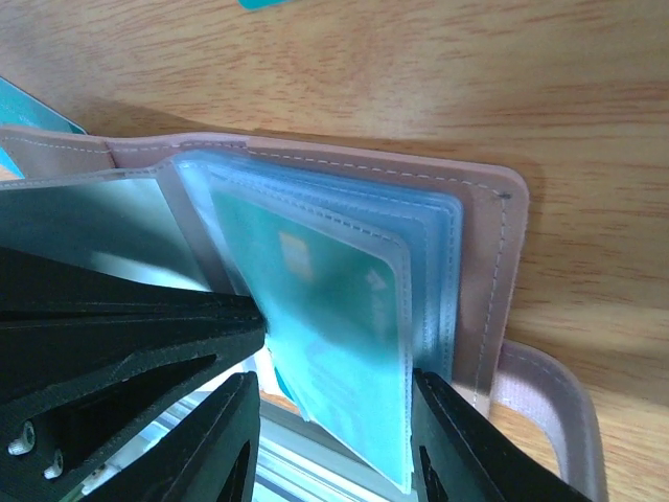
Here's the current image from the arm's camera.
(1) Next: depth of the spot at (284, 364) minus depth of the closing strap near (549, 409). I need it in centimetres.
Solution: approx. 4.5 cm
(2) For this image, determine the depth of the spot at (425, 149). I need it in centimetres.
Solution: approx. 7.2 cm
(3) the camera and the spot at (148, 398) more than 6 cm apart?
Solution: yes
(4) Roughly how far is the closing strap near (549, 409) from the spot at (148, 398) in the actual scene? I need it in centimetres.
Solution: approx. 10.3 cm
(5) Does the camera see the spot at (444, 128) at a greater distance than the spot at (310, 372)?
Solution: no
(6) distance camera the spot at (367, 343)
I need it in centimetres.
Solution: approx. 9.0 cm
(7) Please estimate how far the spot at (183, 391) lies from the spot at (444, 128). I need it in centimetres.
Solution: approx. 10.3 cm
